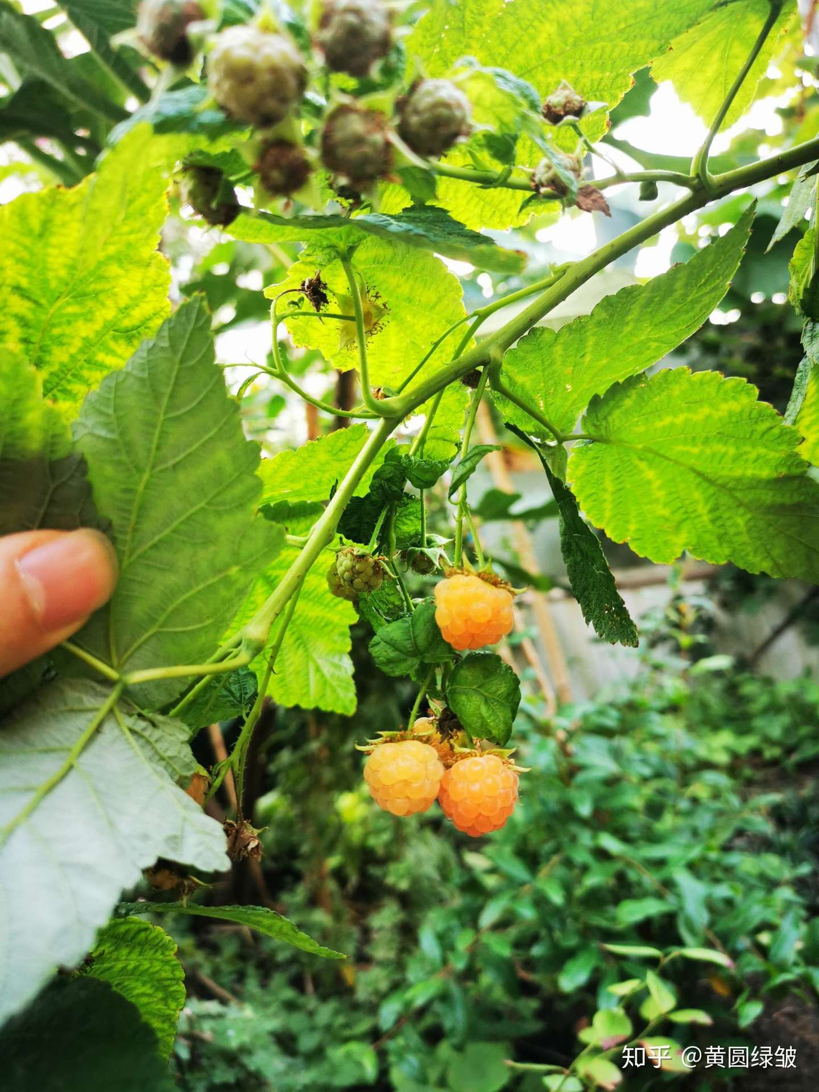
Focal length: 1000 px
Would you say pixel [654, 22] or pixel [489, 106] is farther from the camera?
pixel [654, 22]
Estimate the camera's range to the unripe green raspberry located at [256, 74]. [cm]
roughly 14.3 cm
Not the pixel distance, the real one: how far is the unripe green raspberry located at [256, 74] from the orange raspberry fruit located at [478, 794] (cm)?
roughly 14.6 cm
